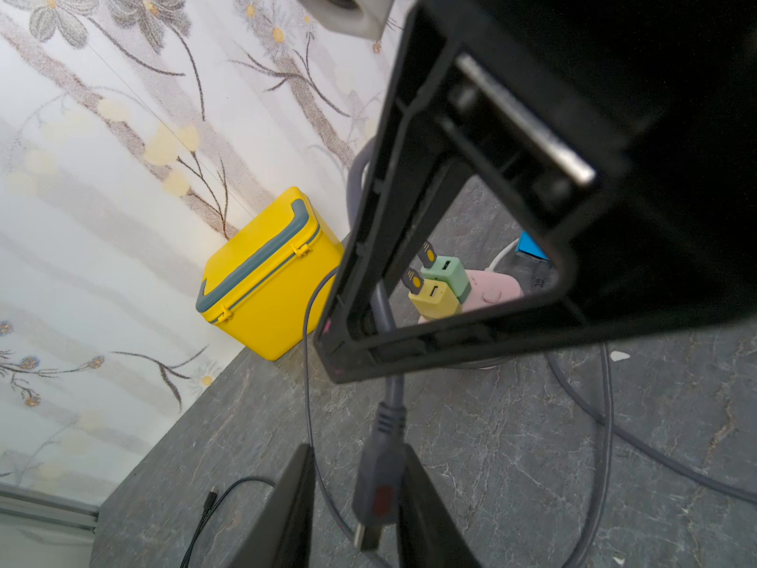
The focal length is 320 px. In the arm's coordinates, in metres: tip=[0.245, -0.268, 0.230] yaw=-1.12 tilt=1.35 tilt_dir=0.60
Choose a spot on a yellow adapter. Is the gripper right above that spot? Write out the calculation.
Yellow adapter: pixel (436, 302)
Where the gripper would land: below the picture
Error right in the picture ≈ 0.008 m
Error up in the picture ≈ 0.182 m
Picture right, in the arm's axes = (cos(yaw), sin(yaw)) = (cos(-1.12), sin(-1.12)) = (0.436, -0.900)
Picture up, in the arm's axes = (-sin(yaw), cos(yaw)) = (0.900, 0.436)
Move = error right × picture right + error up × picture up = 0.008 × (0.436, -0.900) + 0.182 × (0.900, 0.436) = (0.167, 0.072) m
New position = tip + move = (0.245, -0.268) + (0.167, 0.072) = (0.412, -0.196) m
Distance to move = √(0.167² + 0.072²) = 0.182 m
Lined up (within 0.02 m)? 0.182 ≥ 0.02, so no
